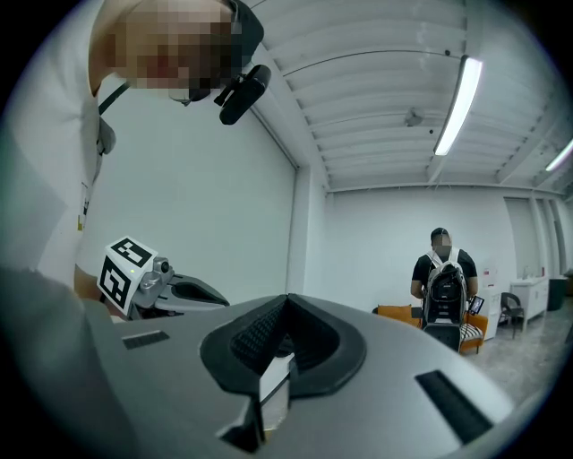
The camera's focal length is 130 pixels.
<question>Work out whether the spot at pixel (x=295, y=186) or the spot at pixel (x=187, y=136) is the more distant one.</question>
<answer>The spot at pixel (x=295, y=186)</answer>
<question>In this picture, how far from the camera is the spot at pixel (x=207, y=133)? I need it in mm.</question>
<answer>680 mm</answer>
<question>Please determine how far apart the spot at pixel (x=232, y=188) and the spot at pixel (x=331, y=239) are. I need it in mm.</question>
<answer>2086 mm</answer>
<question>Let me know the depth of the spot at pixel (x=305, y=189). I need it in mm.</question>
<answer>1717 mm</answer>
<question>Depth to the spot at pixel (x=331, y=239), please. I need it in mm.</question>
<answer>2503 mm</answer>
